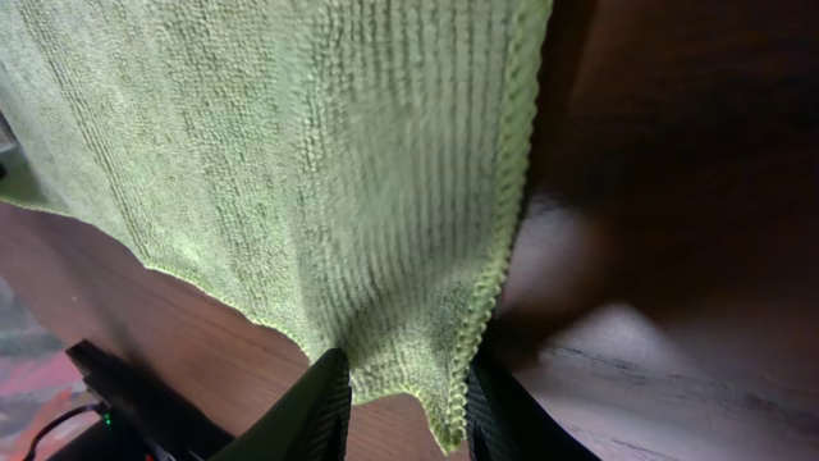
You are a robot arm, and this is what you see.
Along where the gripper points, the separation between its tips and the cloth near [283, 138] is 1.5 centimeters.
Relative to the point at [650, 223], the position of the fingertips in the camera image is lower.
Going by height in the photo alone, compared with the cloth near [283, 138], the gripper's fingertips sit lower.
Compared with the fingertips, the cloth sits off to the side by 2.6 centimeters to the left.
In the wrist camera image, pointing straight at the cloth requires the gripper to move up.
